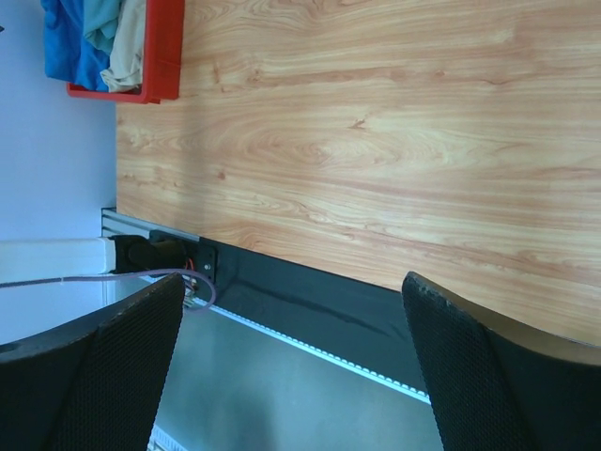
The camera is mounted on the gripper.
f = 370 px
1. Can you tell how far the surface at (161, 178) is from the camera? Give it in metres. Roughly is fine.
0.73 m
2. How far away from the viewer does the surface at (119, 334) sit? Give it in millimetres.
93 mm
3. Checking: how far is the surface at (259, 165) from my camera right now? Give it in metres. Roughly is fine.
0.57 m
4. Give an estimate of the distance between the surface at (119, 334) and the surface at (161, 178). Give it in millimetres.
686 mm
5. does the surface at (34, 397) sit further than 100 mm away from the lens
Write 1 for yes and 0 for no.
0
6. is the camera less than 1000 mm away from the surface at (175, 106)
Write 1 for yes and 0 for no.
1
